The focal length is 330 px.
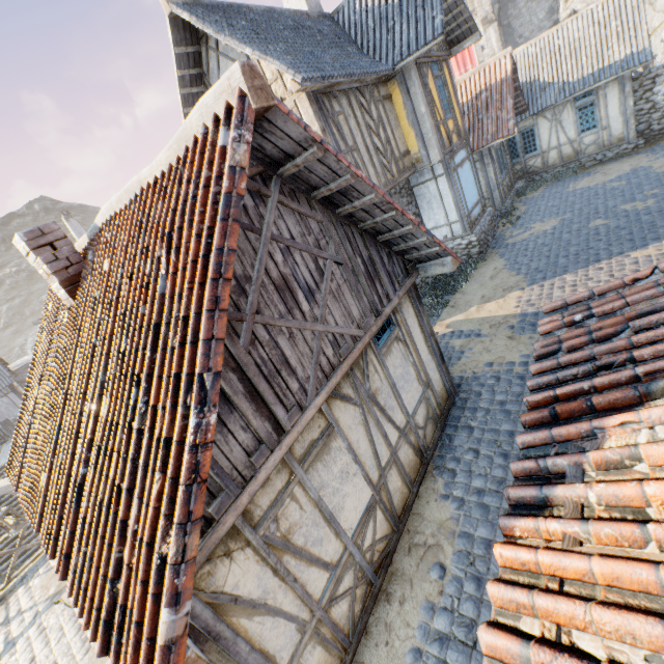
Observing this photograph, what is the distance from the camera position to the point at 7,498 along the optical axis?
16781 mm

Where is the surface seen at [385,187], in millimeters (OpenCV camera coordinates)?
(1637, -4434, 10172)

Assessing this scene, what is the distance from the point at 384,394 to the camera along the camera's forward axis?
17.2ft

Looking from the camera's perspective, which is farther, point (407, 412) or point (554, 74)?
point (554, 74)

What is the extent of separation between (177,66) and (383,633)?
12.2m

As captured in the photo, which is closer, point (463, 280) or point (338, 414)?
point (338, 414)

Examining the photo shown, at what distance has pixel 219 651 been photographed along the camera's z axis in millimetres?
2926

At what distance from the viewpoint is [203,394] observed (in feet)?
6.91

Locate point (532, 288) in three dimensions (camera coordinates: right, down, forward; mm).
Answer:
(5749, -1233, 9508)

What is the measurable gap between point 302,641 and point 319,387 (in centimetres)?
274

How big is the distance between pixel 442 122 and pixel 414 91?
1674 millimetres

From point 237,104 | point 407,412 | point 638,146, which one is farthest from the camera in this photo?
point 638,146

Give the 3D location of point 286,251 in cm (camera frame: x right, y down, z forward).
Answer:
(-49, -88, 362)

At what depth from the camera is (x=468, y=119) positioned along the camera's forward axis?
50.2ft

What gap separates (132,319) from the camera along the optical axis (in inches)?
130

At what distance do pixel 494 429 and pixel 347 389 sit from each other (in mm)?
3325

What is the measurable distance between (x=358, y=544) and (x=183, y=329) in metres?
3.82

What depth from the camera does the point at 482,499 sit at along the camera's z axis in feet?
16.8

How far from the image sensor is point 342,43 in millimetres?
10672

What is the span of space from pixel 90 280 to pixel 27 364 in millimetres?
40472

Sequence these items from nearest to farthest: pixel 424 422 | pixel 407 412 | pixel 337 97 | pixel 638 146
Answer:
pixel 407 412, pixel 424 422, pixel 337 97, pixel 638 146

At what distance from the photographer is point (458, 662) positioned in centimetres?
373

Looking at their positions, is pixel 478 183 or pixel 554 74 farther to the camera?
pixel 554 74
